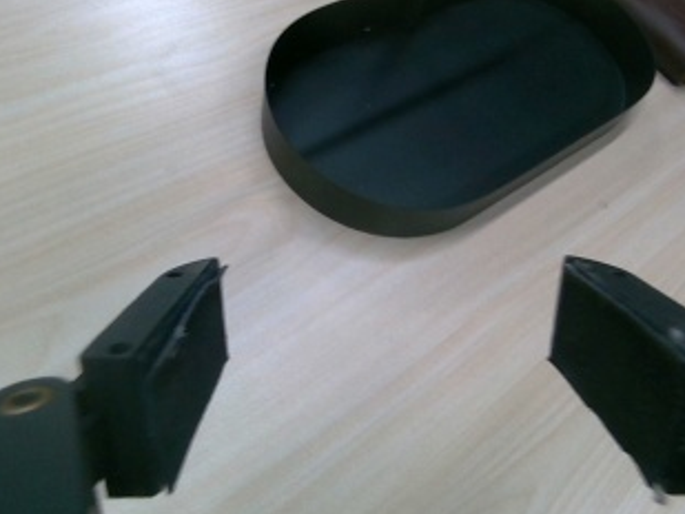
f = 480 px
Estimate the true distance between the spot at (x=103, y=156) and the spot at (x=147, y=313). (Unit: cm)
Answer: About 20.5 centimetres.
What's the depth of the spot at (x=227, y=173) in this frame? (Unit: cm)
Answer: About 25.7 centimetres.
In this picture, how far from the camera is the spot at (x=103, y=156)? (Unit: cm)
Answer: About 24.8 centimetres.
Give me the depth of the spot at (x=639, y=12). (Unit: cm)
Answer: About 37.1 centimetres.
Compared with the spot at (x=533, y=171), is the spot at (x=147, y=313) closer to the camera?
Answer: Yes.
